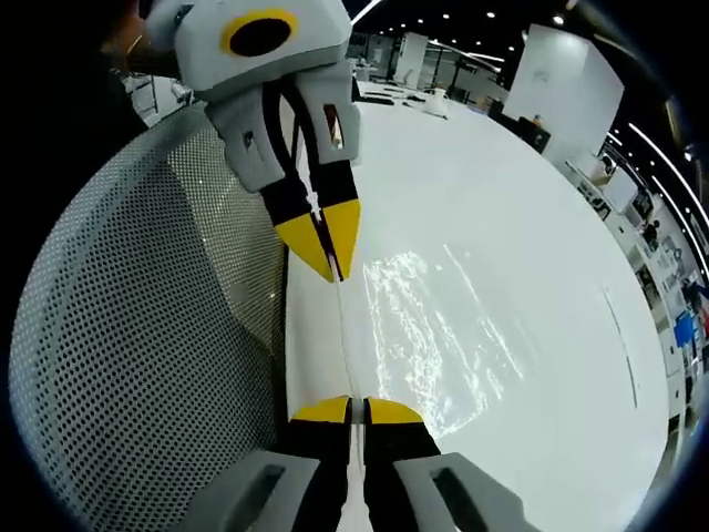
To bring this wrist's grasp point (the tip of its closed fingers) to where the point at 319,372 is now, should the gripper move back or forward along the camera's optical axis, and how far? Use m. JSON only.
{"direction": "forward", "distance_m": 0.036}

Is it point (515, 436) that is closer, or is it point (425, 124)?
point (515, 436)

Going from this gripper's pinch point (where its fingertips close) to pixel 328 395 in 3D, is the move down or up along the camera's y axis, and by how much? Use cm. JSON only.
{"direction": "down", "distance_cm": 2.5}

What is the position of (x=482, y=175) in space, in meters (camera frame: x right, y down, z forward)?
(0.269, -0.231, 0.405)

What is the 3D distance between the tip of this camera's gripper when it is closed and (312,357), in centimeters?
6.1

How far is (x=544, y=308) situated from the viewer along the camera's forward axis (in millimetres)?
227

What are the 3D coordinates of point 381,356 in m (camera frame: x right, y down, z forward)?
(0.020, 0.057, 0.177)

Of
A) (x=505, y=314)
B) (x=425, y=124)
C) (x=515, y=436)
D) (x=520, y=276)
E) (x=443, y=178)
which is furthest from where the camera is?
(x=425, y=124)

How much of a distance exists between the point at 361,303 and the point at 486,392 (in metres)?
0.140

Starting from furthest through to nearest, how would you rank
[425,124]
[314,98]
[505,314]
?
[425,124], [505,314], [314,98]

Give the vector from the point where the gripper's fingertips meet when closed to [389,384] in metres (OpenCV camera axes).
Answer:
(0.014, 0.021, 0.038)

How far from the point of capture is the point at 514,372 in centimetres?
17.8

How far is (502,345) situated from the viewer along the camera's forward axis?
0.194 m

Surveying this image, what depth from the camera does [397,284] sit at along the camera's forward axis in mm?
217

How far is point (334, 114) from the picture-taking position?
0.325 feet

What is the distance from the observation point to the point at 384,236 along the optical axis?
0.251 meters

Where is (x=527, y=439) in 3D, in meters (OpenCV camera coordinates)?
(0.163, 0.147, 0.138)

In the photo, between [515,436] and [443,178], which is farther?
[443,178]

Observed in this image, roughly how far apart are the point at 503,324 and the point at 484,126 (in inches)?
43.66

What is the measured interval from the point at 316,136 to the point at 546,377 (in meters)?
0.298

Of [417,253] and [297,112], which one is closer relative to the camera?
[297,112]

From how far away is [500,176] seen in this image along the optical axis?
429 mm

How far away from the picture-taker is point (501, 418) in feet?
0.500

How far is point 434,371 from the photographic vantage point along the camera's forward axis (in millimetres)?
174

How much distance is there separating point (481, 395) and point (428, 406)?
0.053 metres

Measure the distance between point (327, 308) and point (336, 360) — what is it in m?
0.046

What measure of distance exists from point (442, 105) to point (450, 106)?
0.451 m
